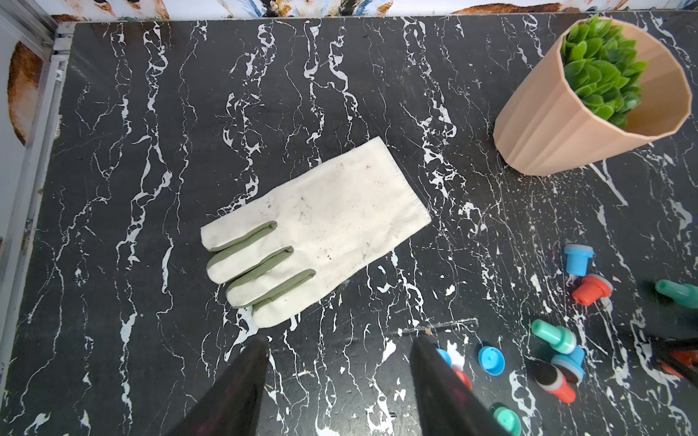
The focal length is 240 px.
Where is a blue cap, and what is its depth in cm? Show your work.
Location: (490, 360)
Edge pixels: (478, 352), (504, 368)
Span in the image = √((504 − 478)² + (368 − 352)²) = 31 px
True span ≈ 3.2 cm
Distance = focal length × true span ÷ span in the image = 240 × 3.2 ÷ 31 = 24.8 cm
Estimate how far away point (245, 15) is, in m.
0.40
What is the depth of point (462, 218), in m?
0.32
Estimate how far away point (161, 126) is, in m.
0.32
